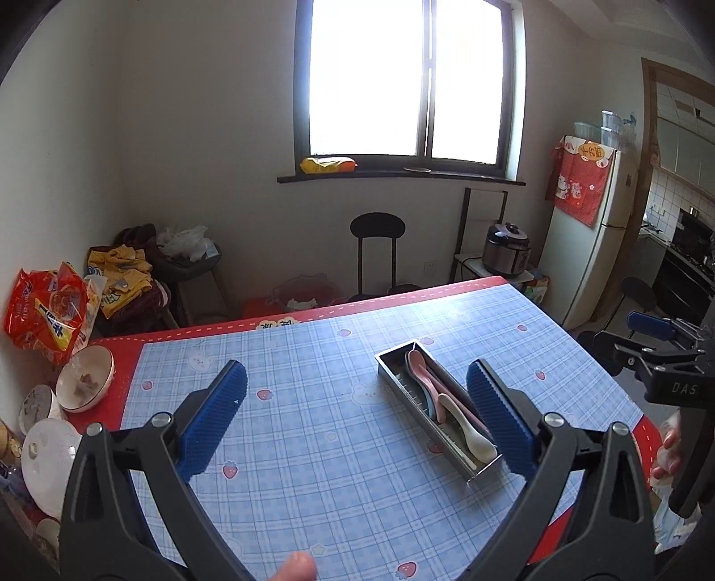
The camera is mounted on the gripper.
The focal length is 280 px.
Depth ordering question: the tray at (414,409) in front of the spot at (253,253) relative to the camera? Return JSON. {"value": true}
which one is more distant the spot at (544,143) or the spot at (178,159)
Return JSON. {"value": "spot at (544,143)"}
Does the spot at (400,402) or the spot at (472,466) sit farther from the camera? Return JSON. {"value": "spot at (400,402)"}
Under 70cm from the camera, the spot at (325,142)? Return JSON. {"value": false}
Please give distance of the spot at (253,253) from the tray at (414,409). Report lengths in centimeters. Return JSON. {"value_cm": 108.5}
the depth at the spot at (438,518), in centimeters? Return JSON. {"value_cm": 26.9}
